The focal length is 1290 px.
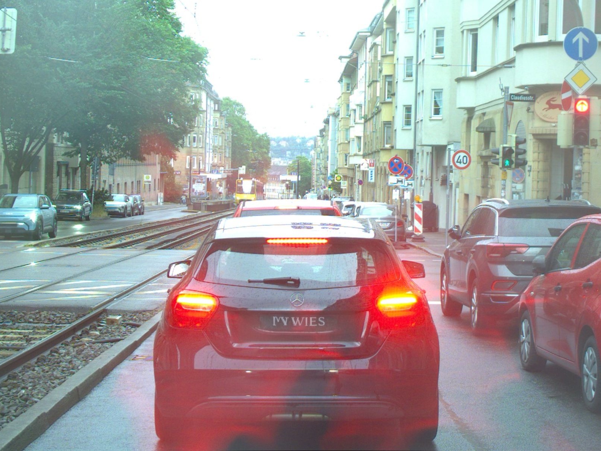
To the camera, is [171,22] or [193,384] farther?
[171,22]

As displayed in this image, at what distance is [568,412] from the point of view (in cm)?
949

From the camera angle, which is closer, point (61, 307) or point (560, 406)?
point (560, 406)

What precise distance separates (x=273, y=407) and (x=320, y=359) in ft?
1.28

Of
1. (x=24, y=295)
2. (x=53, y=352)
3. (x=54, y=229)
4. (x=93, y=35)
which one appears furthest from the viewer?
(x=93, y=35)

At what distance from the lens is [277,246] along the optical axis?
25.3 feet

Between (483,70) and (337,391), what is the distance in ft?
138

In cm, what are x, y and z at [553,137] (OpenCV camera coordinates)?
(688, -238, 3490)

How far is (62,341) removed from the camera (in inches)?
531

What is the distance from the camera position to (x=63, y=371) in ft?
37.5

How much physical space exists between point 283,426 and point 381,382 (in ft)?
2.11

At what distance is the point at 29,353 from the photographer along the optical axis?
534 inches

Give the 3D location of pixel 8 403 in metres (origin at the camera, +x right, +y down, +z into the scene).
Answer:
(-2.20, 1.33, 9.73)

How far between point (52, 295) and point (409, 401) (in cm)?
1170

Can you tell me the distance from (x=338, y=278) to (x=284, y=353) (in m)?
0.55

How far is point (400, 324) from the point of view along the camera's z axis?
24.9ft

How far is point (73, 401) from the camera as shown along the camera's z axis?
925 cm

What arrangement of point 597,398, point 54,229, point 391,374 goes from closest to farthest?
point 391,374 < point 597,398 < point 54,229

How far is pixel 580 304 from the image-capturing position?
9.82 m

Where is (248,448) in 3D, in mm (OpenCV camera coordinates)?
(-307, 1311, 7637)

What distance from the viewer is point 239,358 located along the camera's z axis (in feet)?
24.9

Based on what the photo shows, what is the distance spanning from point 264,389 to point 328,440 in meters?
0.49
